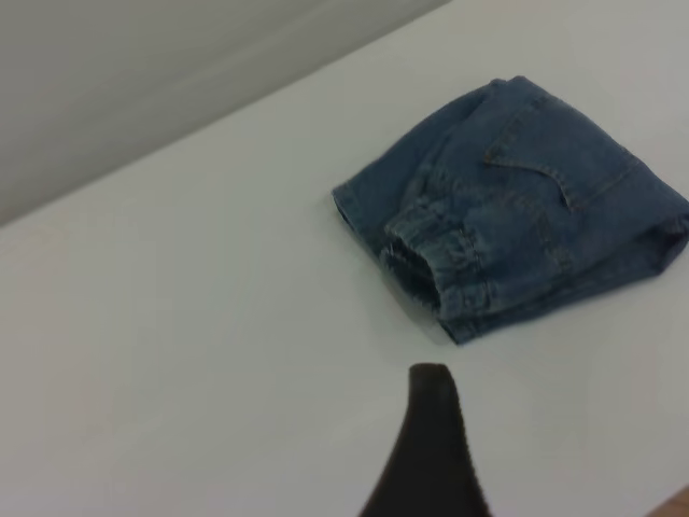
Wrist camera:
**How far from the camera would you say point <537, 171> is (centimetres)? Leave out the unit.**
60.3

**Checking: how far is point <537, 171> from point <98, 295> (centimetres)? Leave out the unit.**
43.1

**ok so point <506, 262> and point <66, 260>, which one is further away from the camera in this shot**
point <66, 260>

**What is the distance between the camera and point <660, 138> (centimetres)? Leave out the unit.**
68.4

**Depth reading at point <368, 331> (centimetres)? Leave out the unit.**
59.6

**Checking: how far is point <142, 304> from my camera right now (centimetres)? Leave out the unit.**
63.2

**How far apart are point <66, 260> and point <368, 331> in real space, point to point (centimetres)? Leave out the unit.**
31.8

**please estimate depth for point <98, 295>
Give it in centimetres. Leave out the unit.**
64.2

